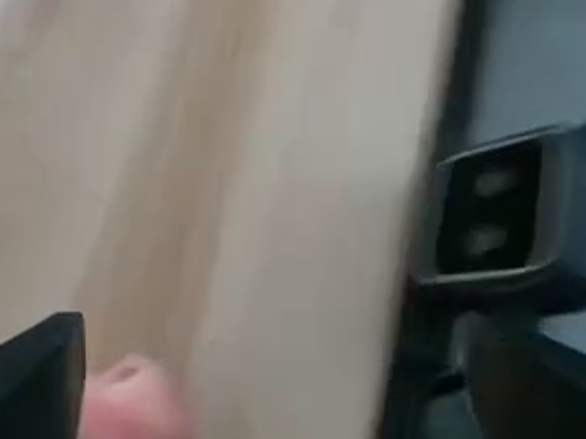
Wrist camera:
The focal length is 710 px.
Question: Pixel (97, 235) farther than pixel (488, 426) by? Tell me briefly.
Answer: The extra depth of pixel (97, 235) over pixel (488, 426) is 12.7 cm.

Question: Depth estimate for pixel (64, 257), please. Use a full sentence.
Answer: The distance between the camera and pixel (64, 257) comes out to 22.1 cm.

Question: Report the depth value at pixel (20, 38). Tell me briefly.
Answer: The distance from the camera to pixel (20, 38) is 22.9 cm.

Question: Tell me if pixel (231, 5) is nearer to the camera than 52 cm. Return a boolean.
Answer: True

Question: What's the depth of pixel (396, 380) in this frame? Tell me briefly.
Answer: The depth of pixel (396, 380) is 28.9 cm.

Question: Estimate the camera's range to pixel (479, 341). Use a full sentence.
Answer: Seen from the camera, pixel (479, 341) lies at a depth of 10.6 cm.

Question: Taking depth into account, what's the distance between pixel (64, 257) and pixel (396, 380)? Tell me briefly.
Answer: The straight-line distance between pixel (64, 257) and pixel (396, 380) is 14.2 cm.

